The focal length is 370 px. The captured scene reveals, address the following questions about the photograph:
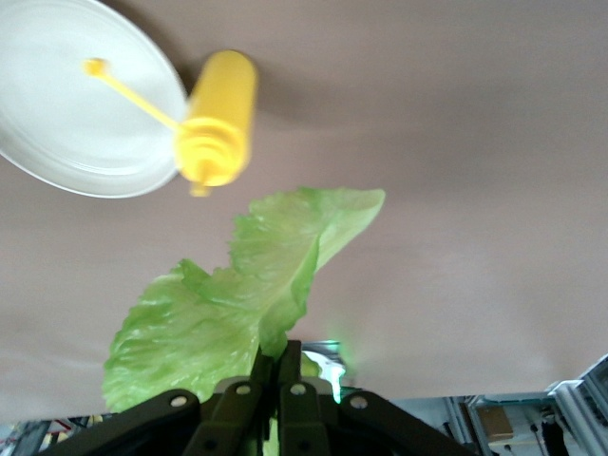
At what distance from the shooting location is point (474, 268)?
0.543m

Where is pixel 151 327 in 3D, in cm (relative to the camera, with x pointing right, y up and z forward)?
(-6.6, -4.2, 15.6)

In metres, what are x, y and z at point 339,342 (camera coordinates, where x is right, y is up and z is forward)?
(0.061, -0.207, 0.672)

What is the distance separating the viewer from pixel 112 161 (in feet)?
1.269

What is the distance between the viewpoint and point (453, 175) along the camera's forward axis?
1.399 feet

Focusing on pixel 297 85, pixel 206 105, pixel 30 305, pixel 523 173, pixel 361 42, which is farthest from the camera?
pixel 30 305

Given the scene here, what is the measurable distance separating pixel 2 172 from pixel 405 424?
0.486m

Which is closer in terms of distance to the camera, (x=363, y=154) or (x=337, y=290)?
(x=363, y=154)

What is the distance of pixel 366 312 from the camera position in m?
0.609

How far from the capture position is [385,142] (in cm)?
39.4

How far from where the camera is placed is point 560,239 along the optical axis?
50.8 centimetres

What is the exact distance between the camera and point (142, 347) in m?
0.156

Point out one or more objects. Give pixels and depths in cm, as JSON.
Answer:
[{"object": "ruffled green lettuce leaf", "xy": [237, 304], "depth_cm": 14.8}, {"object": "beige plate", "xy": [58, 113], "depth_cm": 35.2}, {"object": "yellow squeeze bottle", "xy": [218, 119], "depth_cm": 23.6}]

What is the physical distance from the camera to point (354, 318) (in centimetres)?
62.1

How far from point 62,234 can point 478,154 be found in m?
0.516

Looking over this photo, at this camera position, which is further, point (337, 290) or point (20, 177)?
point (337, 290)

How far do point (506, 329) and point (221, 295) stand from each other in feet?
2.202

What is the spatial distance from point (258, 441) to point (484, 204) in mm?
431
